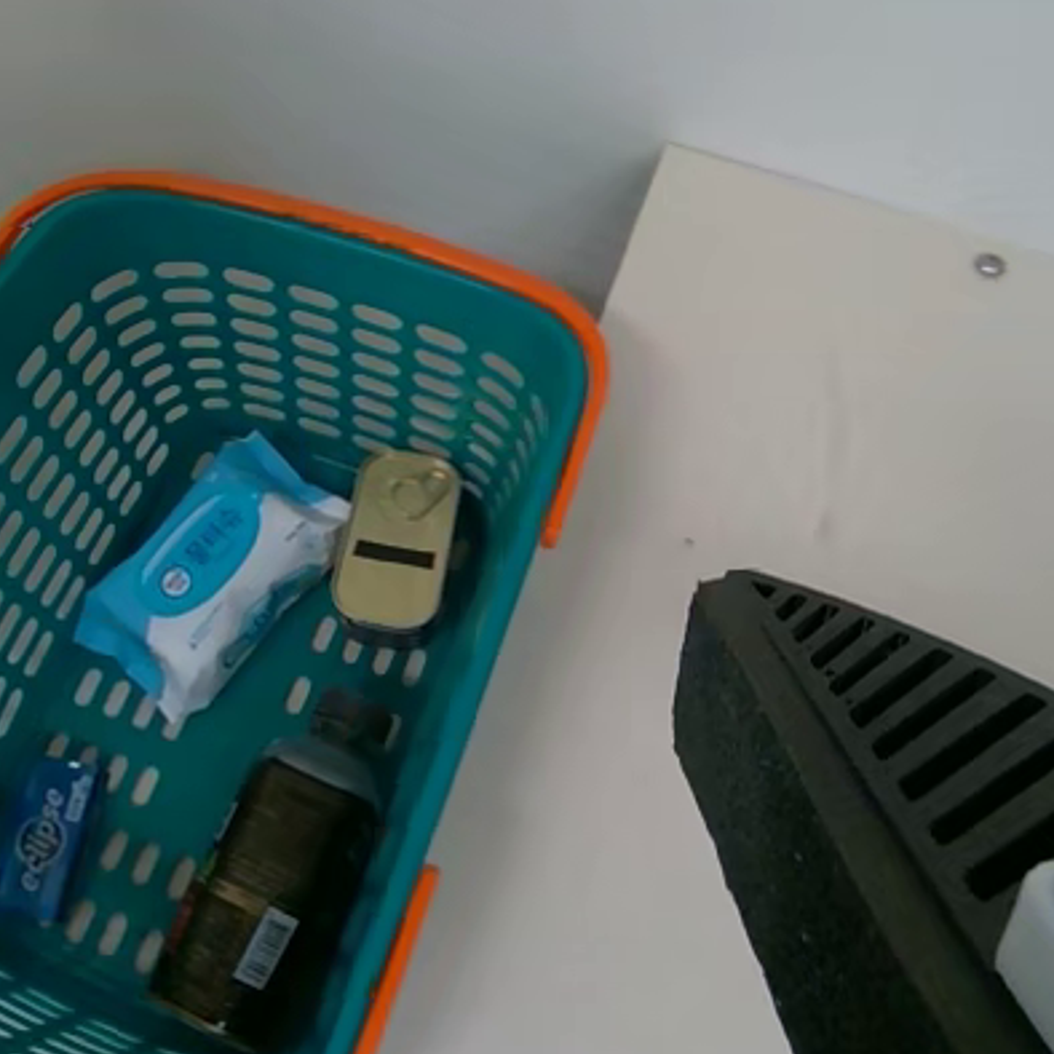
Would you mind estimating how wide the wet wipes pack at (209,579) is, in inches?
3.1 inches
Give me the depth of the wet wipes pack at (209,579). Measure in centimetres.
54.0 centimetres
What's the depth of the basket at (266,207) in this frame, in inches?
18.9 inches
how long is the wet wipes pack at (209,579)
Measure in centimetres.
14.1 centimetres
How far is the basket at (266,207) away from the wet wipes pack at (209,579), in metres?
0.188 metres
